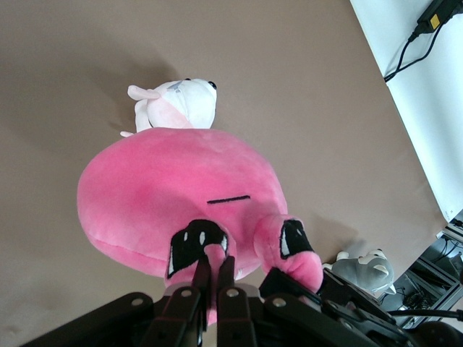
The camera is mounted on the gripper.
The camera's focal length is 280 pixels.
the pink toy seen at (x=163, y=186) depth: 21.0 centimeters
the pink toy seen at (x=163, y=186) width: 15.9 centimeters
